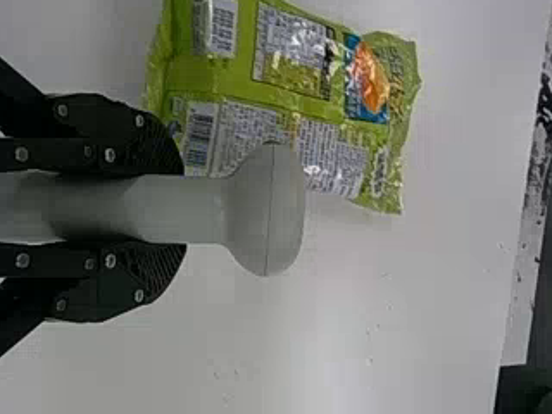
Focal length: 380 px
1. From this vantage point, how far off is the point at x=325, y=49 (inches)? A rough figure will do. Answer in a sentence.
The point at x=325, y=49 lies at roughly 11 inches from the camera.
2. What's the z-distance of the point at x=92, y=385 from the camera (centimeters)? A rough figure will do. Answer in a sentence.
The distance between the lens and the point at x=92, y=385 is 28 centimeters.
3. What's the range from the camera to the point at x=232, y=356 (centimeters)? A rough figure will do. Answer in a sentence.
From the lens, the point at x=232, y=356 is about 32 centimeters away.
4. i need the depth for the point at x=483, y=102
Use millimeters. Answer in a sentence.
The distance from the camera to the point at x=483, y=102 is 431 millimeters.
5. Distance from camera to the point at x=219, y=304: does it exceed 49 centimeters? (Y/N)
N
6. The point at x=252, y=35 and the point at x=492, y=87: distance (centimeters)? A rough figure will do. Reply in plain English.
Straight-line distance, the point at x=252, y=35 to the point at x=492, y=87: 33 centimeters.
